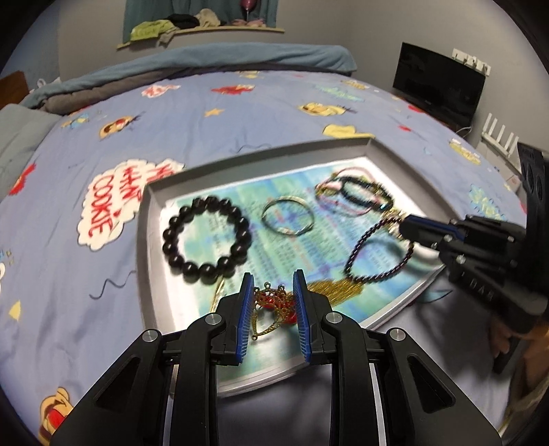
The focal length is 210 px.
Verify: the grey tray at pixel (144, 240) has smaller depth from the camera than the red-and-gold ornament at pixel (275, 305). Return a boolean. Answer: False
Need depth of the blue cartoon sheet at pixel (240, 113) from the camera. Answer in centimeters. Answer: The blue cartoon sheet at pixel (240, 113) sits about 38.1 cm away.
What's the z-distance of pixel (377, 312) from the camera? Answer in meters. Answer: The depth is 0.134 m.
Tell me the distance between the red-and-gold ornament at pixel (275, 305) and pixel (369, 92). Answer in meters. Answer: About 0.897 m apart.
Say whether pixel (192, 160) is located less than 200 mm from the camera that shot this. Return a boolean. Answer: False
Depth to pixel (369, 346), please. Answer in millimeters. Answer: Roughly 63 mm from the viewpoint.
